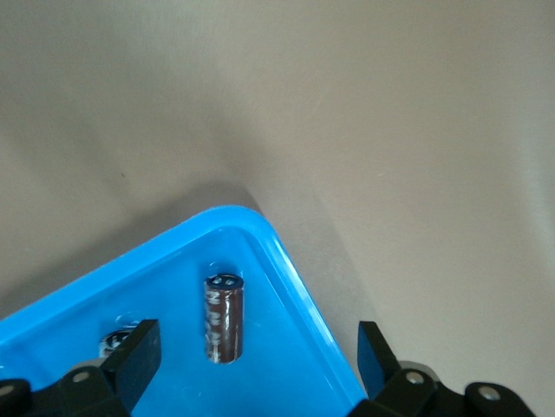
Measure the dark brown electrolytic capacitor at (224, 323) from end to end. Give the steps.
Real span ≈ 6.7 cm
Edge pixels: (224, 274), (224, 362)
Span in pixels = 362 − 274 = 88 px
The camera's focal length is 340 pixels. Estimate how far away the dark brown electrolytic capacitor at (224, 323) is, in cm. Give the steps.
Distance from the camera = focal length × real span ÷ span in pixels = 340 × 6.7 ÷ 88 = 25.9 cm
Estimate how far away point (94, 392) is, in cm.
9.6
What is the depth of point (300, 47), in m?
0.24
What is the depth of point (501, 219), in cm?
29.1
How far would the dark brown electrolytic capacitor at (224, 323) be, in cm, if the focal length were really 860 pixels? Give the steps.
Distance from the camera = focal length × real span ÷ span in pixels = 860 × 6.7 ÷ 88 = 65.5 cm
